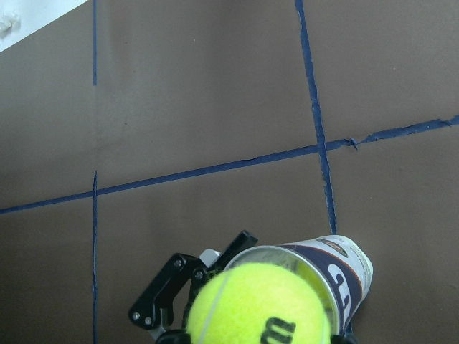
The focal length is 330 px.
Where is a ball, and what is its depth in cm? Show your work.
Position in the image: (257, 302)
Opposite edges: (193, 303), (320, 303)
Apparent span = 320 − 193 = 127 px
Real span ≈ 5.4 cm
Distance = focal length × real span ÷ apparent span = 330 × 5.4 ÷ 127 = 14.0 cm
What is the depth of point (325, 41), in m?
0.42
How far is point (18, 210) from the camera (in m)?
0.69
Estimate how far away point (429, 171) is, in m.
0.35
